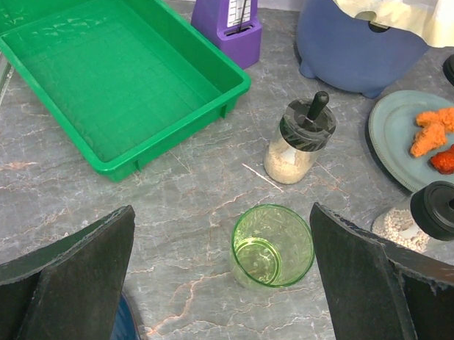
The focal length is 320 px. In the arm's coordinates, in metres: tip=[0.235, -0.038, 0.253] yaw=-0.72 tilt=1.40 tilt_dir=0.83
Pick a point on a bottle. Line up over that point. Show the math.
Bottle: pixel (305, 130)
Spot straight below the gripper: (198, 297)
Offset right in the picture ≈ 0.108 m
Offset up in the picture ≈ 0.162 m
Picture right, in the arm's axes = (cos(yaw), sin(yaw)) = (cos(-0.72), sin(-0.72)) = (0.752, -0.659)
Picture up, in the arm's axes = (-sin(yaw), cos(yaw)) = (0.659, 0.752)
Move = offset right × picture right + offset up × picture up = 0.108 × (0.752, -0.659) + 0.162 × (0.659, 0.752) = (0.188, 0.051) m
Goal = tip + move = (0.235, -0.038) + (0.188, 0.051) = (0.423, 0.013) m
Length of the move = √(0.188² + 0.051²) = 0.195 m
Lined up before the move (within 0.02 m)? 0.195 ≥ 0.02, so no
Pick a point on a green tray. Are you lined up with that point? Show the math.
Green tray: pixel (134, 82)
Spot straight below the gripper: (198, 297)
Offset right in the picture ≈ -0.113 m
Offset up in the picture ≈ 0.313 m
Picture right, in the arm's axes = (cos(yaw), sin(yaw)) = (cos(-0.72), sin(-0.72)) = (0.752, -0.659)
Picture up, in the arm's axes = (-sin(yaw), cos(yaw)) = (0.659, 0.752)
Move = offset right × picture right + offset up × picture up = -0.113 × (0.752, -0.659) + 0.313 × (0.659, 0.752) = (0.121, 0.310) m
Goal = tip + move = (0.235, -0.038) + (0.121, 0.310) = (0.356, 0.272) m
Length of the move = √(0.121² + 0.310²) = 0.333 m
Lined up (within 0.02 m)? 0.333 ≥ 0.02, so no
